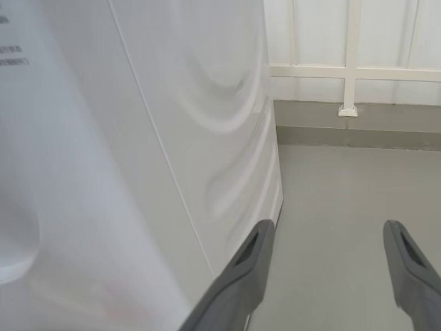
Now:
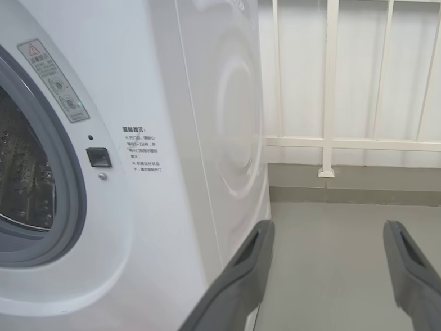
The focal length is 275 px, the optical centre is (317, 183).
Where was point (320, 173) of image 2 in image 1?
[340, 111]
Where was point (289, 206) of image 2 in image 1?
[302, 150]
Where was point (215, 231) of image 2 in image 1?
[176, 179]
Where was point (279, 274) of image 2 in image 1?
[290, 228]
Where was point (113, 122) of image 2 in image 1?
out of view
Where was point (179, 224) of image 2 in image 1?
[93, 169]
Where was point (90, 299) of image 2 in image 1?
[22, 269]
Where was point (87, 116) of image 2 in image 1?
out of view
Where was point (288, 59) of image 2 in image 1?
out of view
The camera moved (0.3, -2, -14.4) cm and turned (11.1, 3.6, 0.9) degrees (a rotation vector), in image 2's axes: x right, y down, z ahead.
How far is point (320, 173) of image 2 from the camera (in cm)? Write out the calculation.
Same point in image 1: (340, 111)
Lens distortion: small
With the camera's turn undone = (340, 111) rotated by (-11.1, -3.6, -0.9) degrees = (321, 166)
Disparity in y = 166 - 173 = -7 px, too small to triangulate
Estimated depth ~ 110.4 cm
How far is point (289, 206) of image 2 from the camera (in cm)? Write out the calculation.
Same point in image 1: (302, 150)
Lens distortion: small
With the camera's turn undone = (302, 150) rotated by (-11.1, -3.6, -0.9) degrees = (285, 204)
Disparity in x = 285 - 289 = -4 px, too small to triangulate
Estimated depth ~ 103.1 cm
